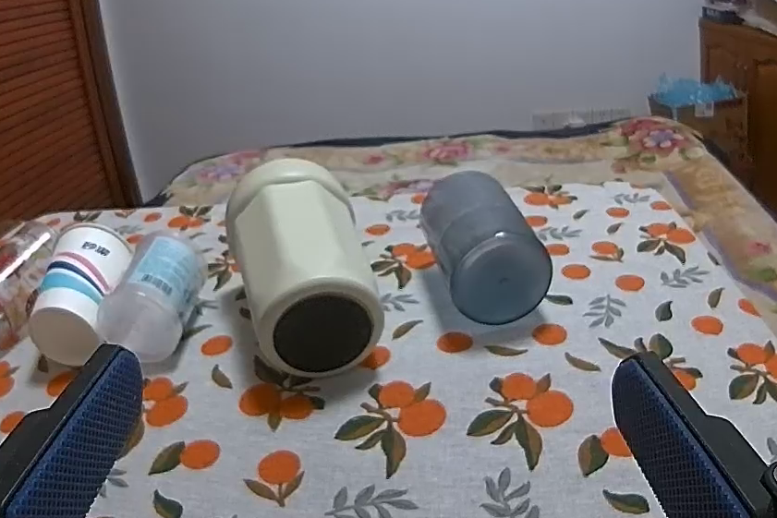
<question>Would a 80 millimeters gap between the fingers be wide enough for the smoky blue cup? Answer yes or no.</question>
<answer>Yes</answer>
<question>which way does the smoky blue cup need to move to get to the large cream flask? left or right?</question>
<answer>Left</answer>
<question>What horizontal direction, left or right, takes the smoky blue cup to the blue label in this picture?</question>
<answer>Left</answer>
